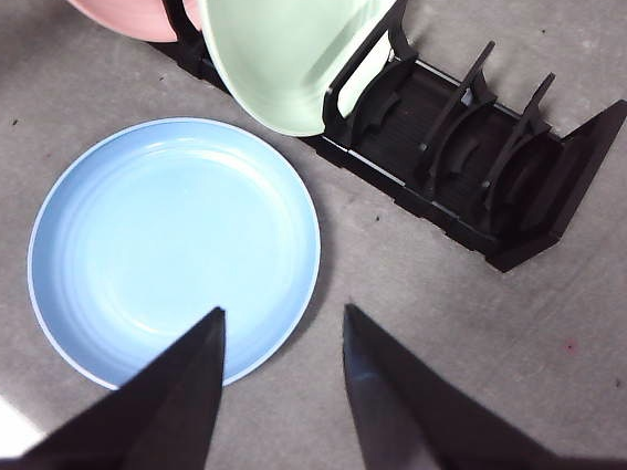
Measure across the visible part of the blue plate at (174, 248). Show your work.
Real size ≈ 19.7 cm
Edge pixels: (28, 257), (320, 246)
Size in pixels = √((320 - 28)² + (257 - 246)²) = 292 px
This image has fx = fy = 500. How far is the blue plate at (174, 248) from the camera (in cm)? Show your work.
Depth = focal length · real size / size in pixels = 500 · 19.7 / 292 = 33.7 cm
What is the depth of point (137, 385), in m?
0.085
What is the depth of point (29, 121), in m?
0.414
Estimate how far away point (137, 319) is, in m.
0.350
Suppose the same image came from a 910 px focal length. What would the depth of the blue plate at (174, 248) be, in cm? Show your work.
Depth = focal length · real size / size in pixels = 910 · 19.7 / 292 = 61.4 cm
